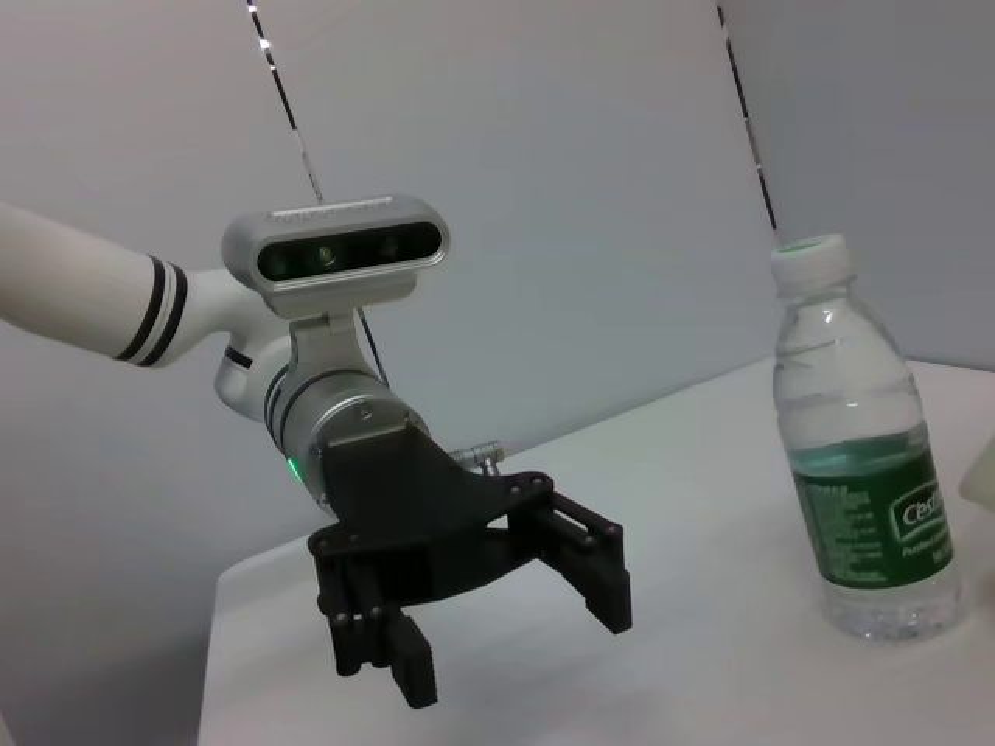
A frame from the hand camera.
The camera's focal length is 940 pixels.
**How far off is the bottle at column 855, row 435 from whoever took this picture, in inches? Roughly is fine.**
16 inches

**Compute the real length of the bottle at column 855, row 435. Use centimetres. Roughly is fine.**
18 centimetres

